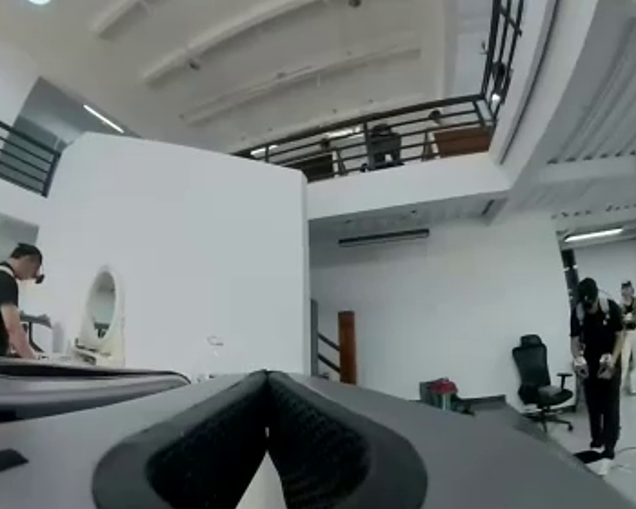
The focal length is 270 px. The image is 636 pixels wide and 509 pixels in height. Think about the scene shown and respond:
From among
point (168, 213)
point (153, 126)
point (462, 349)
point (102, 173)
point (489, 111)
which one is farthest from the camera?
point (153, 126)

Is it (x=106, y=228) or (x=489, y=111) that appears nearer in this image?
(x=106, y=228)

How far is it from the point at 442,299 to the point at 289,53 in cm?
512.0

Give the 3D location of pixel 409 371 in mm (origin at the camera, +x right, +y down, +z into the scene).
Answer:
(1244, 1547, 3521)

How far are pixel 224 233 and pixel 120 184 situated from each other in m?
1.51

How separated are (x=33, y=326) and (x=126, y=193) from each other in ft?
4.97

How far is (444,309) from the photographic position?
141.52 inches

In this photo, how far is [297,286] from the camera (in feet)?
4.59

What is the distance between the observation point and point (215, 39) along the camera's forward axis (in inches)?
156.27

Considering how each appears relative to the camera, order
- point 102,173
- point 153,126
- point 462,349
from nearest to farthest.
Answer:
point 102,173, point 462,349, point 153,126

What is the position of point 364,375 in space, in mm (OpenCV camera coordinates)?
(666, 1656, 3672)

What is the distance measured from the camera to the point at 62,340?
192.0cm

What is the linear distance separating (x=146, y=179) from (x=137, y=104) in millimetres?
4258

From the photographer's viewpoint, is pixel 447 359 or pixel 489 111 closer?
pixel 489 111

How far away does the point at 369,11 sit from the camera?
3873mm

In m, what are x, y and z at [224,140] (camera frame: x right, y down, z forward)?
(-2.461, -3.082, 6.740)

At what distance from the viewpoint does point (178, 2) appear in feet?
10.69

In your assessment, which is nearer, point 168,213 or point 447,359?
point 168,213

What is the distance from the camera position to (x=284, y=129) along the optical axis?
6589 mm

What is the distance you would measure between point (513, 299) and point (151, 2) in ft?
23.82

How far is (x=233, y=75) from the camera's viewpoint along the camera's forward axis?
4.97 meters

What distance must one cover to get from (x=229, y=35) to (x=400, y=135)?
364.8 cm

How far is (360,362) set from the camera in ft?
12.26
